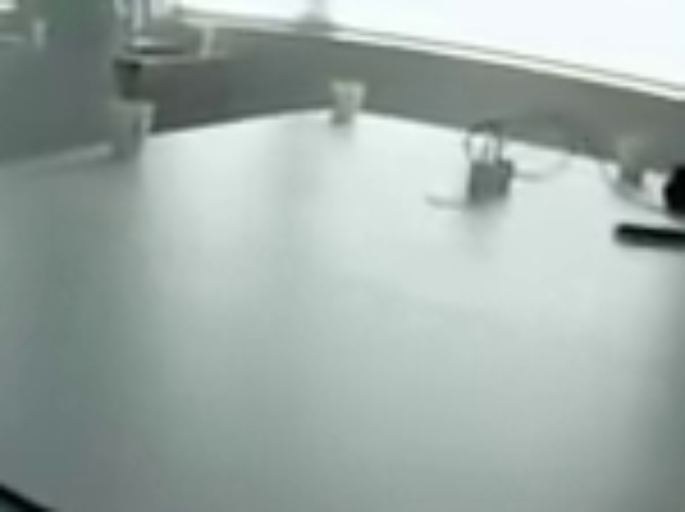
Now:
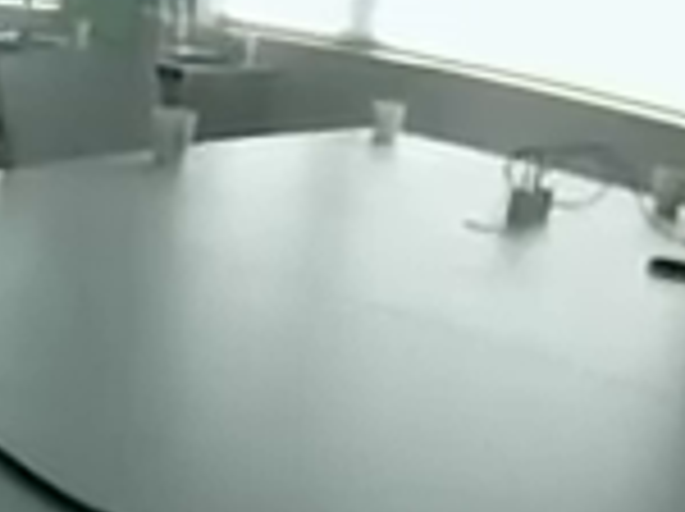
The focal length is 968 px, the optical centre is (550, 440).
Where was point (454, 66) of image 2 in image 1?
[412, 43]
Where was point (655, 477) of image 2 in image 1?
[631, 448]
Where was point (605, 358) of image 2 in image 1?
[574, 329]
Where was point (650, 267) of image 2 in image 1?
[617, 234]
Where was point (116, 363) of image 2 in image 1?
[78, 361]
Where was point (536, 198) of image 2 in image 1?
[497, 171]
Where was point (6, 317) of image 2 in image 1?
out of view
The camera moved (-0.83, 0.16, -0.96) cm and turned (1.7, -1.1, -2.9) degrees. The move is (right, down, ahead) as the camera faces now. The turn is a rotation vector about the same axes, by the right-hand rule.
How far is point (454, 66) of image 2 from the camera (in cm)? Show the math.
In image 1: (412, 43)
Lens distortion: too large to triangulate
Estimated depth ~ 258.9 cm
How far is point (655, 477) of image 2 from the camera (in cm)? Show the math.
In image 1: (631, 448)
Lens distortion: small
With the camera's turn undone = (631, 448) rotated by (-1.7, 1.1, 2.9) degrees = (649, 481)
Disparity in x = 649 - 655 = -6 px, too small to triangulate
Estimated depth ~ 68.9 cm
